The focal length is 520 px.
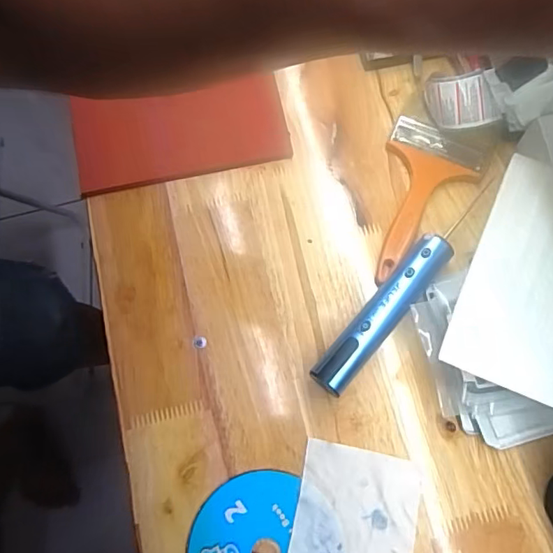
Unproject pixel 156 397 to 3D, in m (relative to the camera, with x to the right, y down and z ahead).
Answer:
(-0.097, 0.098, 0.418)

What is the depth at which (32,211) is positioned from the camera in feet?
3.801

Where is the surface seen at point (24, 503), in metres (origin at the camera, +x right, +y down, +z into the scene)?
(-0.484, 0.436, 0.993)

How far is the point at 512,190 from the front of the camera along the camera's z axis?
0.382 m

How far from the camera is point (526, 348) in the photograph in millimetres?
351

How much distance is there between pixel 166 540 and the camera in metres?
0.389

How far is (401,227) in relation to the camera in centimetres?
44.5

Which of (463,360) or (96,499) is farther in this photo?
(96,499)

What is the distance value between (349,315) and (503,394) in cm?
13.2

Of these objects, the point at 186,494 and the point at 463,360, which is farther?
the point at 186,494

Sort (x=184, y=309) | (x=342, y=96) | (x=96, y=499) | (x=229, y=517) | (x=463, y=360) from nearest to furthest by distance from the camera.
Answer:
(x=463, y=360) < (x=229, y=517) < (x=184, y=309) < (x=342, y=96) < (x=96, y=499)

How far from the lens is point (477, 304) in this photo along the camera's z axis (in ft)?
1.194

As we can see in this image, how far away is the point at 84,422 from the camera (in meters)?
1.100

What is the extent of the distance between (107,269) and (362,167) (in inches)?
9.69

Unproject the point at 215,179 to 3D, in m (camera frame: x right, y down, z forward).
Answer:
(-0.056, -0.089, 0.472)

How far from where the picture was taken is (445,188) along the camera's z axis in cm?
46.2

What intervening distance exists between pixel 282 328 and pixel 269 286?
0.125 ft

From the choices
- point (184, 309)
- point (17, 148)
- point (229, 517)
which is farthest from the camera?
point (17, 148)

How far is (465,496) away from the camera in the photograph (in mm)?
395

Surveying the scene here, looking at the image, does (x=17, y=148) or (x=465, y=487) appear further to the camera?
(x=17, y=148)

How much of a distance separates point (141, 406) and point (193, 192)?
0.624ft

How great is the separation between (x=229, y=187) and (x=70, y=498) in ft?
2.792

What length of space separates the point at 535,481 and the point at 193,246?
0.333m
